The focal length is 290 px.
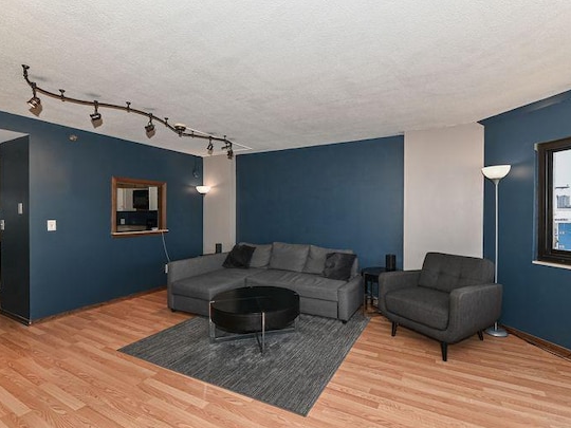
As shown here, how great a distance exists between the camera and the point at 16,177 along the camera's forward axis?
3878 mm

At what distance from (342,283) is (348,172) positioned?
1.81 m

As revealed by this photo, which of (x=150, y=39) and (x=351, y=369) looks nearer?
(x=150, y=39)

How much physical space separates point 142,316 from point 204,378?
6.31 ft

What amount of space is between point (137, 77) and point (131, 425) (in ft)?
8.30

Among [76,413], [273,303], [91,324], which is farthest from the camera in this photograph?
[91,324]

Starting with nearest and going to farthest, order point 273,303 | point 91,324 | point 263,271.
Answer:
point 273,303 → point 91,324 → point 263,271

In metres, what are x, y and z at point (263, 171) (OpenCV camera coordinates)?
(-0.38, -0.78, 5.42)

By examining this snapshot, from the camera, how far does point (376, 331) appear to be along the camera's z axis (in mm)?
3291

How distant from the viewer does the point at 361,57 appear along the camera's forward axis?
2.05 m

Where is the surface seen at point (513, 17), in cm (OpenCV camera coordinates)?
(130, -112, 159)

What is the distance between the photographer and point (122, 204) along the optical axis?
639 cm

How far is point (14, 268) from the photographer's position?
3940 mm

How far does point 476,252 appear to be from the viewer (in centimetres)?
354

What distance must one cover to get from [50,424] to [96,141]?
355 centimetres

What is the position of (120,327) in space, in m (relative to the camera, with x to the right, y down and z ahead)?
(-1.94, 1.33, 3.57)

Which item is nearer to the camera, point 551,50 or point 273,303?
point 551,50

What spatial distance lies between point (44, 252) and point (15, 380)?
1.78 metres

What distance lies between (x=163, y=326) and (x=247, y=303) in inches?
49.0

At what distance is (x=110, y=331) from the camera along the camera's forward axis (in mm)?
3446

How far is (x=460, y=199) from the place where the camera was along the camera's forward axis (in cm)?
363

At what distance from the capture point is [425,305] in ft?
9.02

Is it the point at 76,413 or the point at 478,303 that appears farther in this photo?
the point at 478,303
